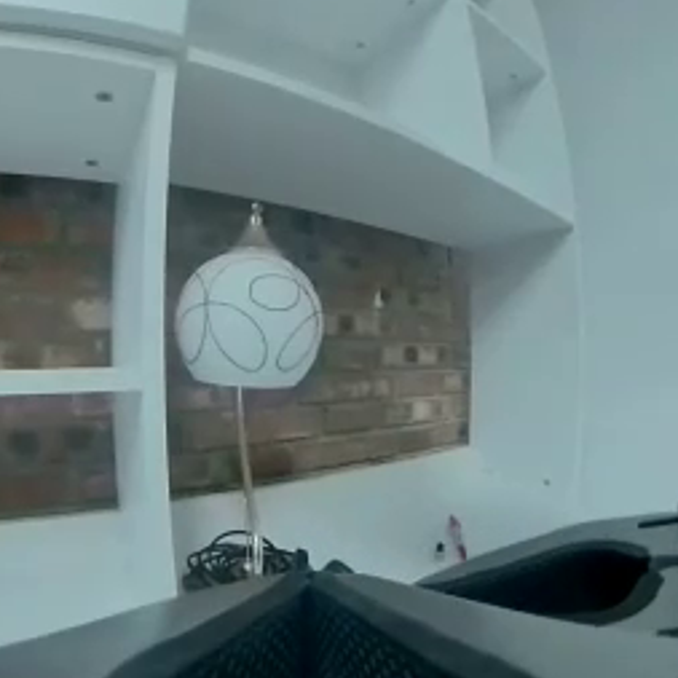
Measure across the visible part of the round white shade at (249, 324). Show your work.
Real span ~ 11.5 cm
Endpoints: (249, 247), (249, 387)
Span in pixels = 387 - 247 = 140 px
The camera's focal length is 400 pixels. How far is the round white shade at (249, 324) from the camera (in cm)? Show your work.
Distance from the camera = focal length * real span / span in pixels = 400 * 11.5 / 140 = 32.9 cm
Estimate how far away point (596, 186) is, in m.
0.589
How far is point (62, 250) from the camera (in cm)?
49.2
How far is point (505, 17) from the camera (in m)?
0.652
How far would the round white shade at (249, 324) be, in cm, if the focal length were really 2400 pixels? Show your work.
Distance from the camera = focal length * real span / span in pixels = 2400 * 11.5 / 140 = 197.1 cm
